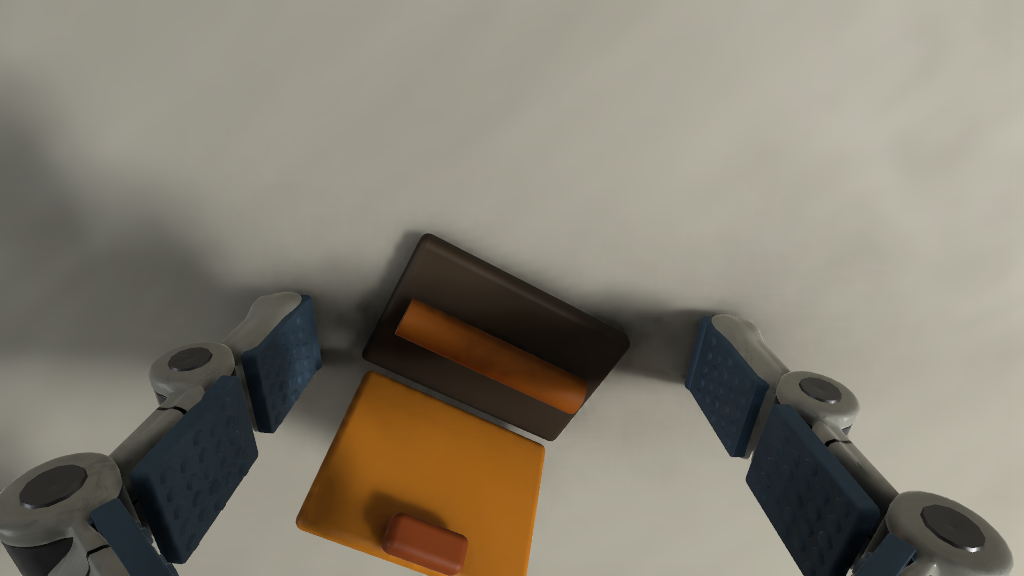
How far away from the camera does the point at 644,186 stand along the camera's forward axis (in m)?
0.118

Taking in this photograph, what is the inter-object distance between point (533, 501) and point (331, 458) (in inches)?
2.02

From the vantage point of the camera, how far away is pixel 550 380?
130mm

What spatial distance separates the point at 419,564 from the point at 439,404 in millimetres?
38

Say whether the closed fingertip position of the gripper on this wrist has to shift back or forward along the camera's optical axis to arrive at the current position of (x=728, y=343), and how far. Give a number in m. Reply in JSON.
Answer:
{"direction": "back", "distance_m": 0.018}

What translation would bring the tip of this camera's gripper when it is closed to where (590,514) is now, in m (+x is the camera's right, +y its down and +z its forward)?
(0.027, 0.062, 0.030)

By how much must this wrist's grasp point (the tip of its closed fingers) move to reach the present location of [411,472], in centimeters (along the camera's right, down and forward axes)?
(-2.3, 3.0, -1.8)

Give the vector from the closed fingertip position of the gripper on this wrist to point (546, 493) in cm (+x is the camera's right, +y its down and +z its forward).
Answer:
(1.2, 5.3, 2.6)

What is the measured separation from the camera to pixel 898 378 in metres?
0.142

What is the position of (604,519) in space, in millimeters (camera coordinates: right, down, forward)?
(31, 77, 170)

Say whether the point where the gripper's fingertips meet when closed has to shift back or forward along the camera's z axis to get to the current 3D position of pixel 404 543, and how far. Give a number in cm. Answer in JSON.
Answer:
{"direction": "back", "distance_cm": 3.3}

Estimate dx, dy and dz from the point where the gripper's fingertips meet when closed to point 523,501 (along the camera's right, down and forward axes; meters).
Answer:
(0.004, 0.041, -0.009)

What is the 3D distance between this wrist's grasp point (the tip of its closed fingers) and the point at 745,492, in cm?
9.4

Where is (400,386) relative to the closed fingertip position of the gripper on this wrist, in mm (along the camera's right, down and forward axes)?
(-28, 12, -7)

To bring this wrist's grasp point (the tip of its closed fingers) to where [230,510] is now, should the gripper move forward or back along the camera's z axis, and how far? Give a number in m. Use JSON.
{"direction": "forward", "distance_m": 0.032}

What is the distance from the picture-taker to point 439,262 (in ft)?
0.398

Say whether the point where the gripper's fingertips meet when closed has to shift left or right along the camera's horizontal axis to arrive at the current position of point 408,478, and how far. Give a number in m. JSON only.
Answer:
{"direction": "left", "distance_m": 0.023}

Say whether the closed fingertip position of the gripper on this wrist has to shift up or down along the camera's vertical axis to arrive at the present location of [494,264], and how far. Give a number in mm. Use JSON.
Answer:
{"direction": "up", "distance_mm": 19}

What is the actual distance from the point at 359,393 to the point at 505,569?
54 millimetres

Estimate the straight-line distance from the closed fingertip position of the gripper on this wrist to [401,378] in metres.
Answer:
0.033
